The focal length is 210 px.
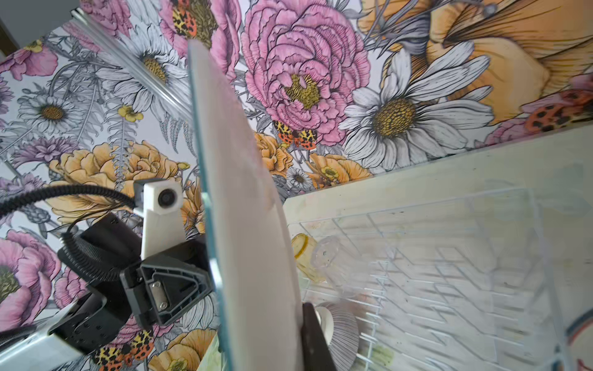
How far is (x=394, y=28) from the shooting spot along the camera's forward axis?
1.142 feet

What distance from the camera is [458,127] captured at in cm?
42.0

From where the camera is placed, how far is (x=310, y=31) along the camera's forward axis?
1.356 feet

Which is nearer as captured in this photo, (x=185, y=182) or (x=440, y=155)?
(x=440, y=155)

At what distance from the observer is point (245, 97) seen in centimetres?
64.2

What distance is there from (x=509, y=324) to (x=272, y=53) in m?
0.601

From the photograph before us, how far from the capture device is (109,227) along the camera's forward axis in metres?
0.259

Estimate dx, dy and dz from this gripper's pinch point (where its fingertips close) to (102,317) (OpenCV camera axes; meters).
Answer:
(-0.238, 0.093, 0.168)

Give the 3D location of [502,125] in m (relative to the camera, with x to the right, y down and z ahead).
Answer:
(0.391, -0.124, 0.382)

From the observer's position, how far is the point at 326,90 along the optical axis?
49.2 centimetres

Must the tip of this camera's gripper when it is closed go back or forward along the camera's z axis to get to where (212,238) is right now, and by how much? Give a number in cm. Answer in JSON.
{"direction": "back", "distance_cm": 3.9}

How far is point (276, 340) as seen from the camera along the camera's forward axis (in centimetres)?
6.1

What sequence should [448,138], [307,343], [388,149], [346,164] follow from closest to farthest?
[307,343] < [448,138] < [388,149] < [346,164]

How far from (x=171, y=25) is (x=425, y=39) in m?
0.621

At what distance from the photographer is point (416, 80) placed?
1.281 ft

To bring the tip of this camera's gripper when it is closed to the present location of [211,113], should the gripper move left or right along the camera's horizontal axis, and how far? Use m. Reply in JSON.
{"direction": "left", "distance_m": 0.024}

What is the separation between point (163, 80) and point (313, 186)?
675mm

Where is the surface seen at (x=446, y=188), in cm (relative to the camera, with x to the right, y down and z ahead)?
(31.1, -1.6, 41.4)

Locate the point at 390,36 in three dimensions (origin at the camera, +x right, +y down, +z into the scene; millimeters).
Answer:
(173, -258, 358)

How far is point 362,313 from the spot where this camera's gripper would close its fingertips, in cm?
36.1

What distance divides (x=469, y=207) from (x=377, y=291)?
0.213 meters

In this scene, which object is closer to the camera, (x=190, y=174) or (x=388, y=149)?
(x=388, y=149)

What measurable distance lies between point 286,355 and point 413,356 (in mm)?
343

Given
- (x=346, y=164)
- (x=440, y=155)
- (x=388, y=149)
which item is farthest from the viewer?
(x=346, y=164)

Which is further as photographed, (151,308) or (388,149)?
(388,149)

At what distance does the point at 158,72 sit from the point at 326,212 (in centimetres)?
75.3

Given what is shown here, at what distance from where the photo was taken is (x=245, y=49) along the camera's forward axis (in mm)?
515
